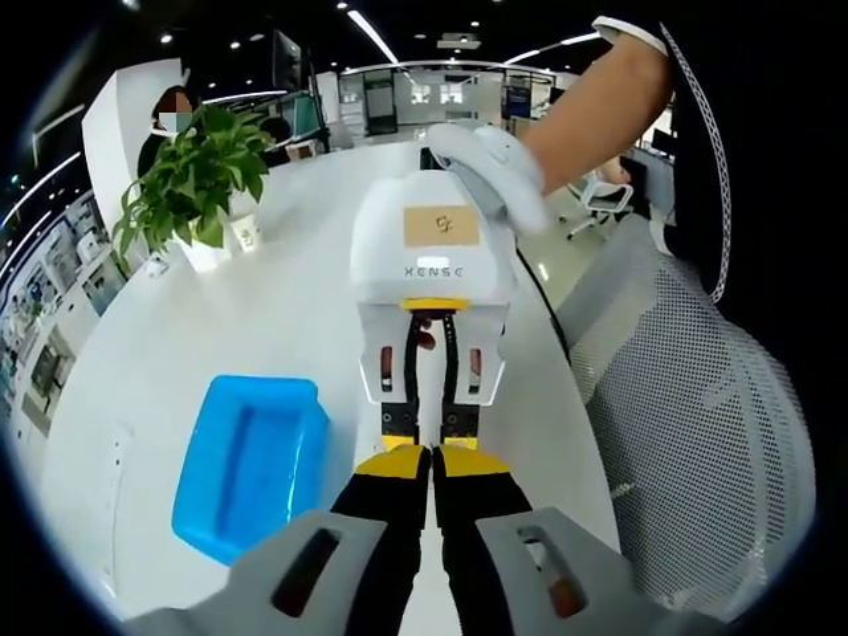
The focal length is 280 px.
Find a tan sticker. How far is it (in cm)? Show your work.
Position in the image: (431, 225)
Endpoints: (405, 227), (478, 224)
Apparent size = √((478 − 405)² + (227 − 224)²) = 73 px
Actual size ≈ 2.4 cm
Depth = focal length × actual size / apparent size = 280 × 2.4 / 73 = 9.2 cm
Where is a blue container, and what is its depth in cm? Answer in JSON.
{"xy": [252, 476], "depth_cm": 18.9}
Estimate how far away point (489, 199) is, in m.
0.092
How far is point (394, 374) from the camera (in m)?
0.160
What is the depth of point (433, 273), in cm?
8.7
